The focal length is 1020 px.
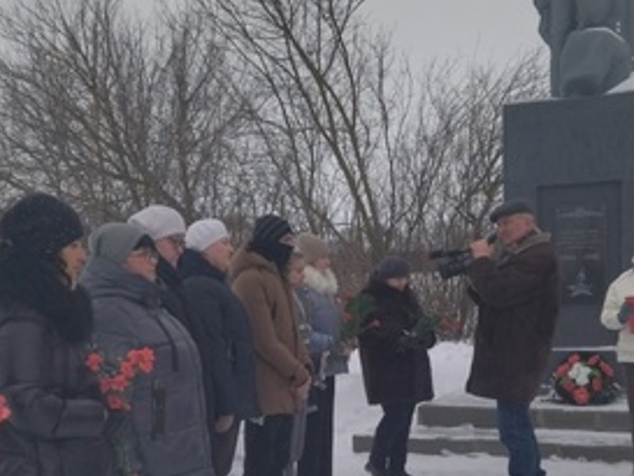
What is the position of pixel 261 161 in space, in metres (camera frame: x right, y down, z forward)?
(-0.79, -1.06, 14.45)

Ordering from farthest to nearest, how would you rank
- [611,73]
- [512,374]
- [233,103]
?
[233,103] → [611,73] → [512,374]

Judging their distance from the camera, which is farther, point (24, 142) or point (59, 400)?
point (24, 142)

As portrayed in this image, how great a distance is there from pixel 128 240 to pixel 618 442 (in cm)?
503

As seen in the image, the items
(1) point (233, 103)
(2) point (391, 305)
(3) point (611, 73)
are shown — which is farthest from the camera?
(1) point (233, 103)

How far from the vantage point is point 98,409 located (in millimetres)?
2958

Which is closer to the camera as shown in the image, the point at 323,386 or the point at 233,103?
the point at 323,386

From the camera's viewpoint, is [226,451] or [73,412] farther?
[226,451]

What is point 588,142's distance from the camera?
29.1ft

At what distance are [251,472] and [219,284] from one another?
125cm

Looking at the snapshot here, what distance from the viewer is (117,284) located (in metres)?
3.71

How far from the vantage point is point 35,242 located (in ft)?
9.88

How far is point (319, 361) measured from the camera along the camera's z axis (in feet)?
20.6

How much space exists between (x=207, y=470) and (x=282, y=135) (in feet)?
36.0

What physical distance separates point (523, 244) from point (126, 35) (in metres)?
9.48

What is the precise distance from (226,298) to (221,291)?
0.04 metres

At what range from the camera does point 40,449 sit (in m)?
2.91

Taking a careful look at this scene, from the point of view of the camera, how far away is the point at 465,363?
39.7ft

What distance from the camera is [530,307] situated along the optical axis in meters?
5.81

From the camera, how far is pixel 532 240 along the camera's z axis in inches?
229

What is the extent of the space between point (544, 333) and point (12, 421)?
12.0 feet

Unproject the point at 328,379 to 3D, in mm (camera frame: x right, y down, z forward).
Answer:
(75, 917, 6541)

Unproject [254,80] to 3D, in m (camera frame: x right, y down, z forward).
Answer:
(-0.88, -2.18, 14.45)
